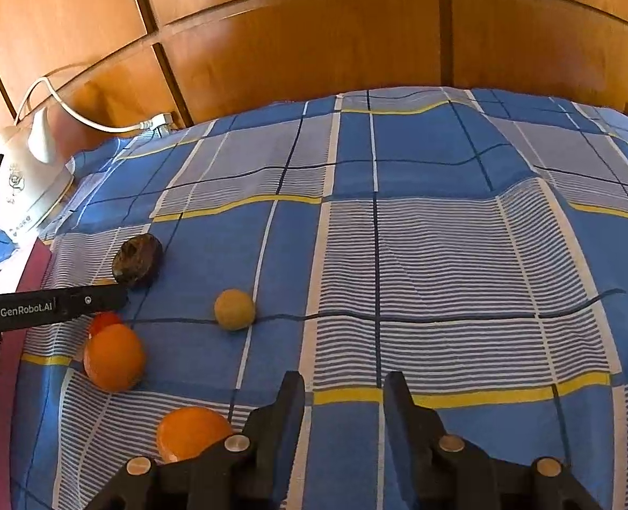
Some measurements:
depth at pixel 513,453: 108 mm
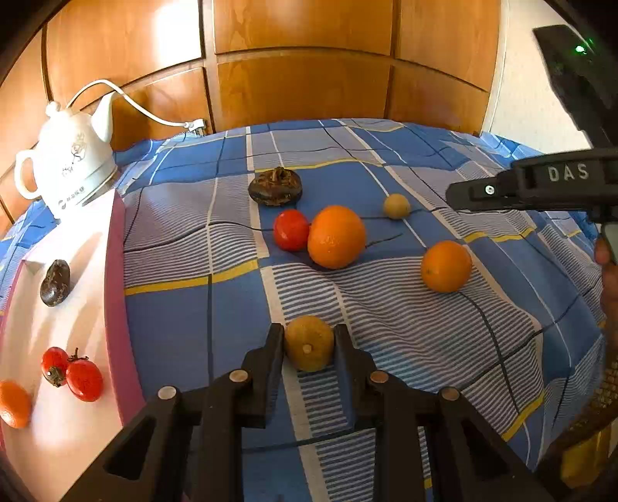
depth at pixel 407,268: 164 mm
